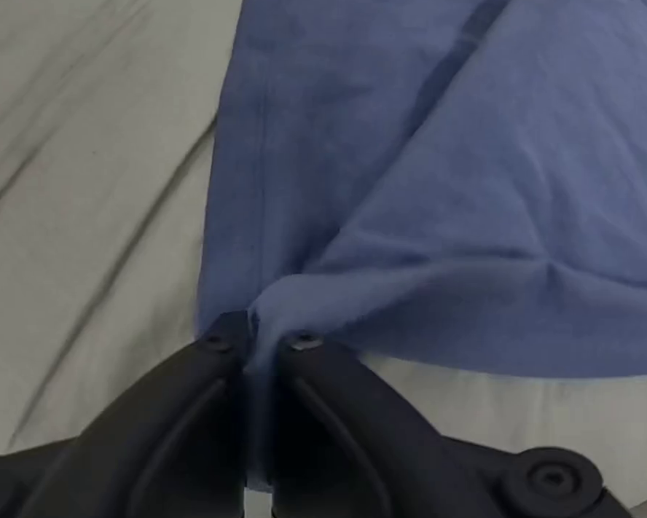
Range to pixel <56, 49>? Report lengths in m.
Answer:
0.140 metres
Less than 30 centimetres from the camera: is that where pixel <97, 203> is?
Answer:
yes
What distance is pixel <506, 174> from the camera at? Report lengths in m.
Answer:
0.177 metres
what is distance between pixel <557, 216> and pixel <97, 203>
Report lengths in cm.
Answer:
19.6 centimetres
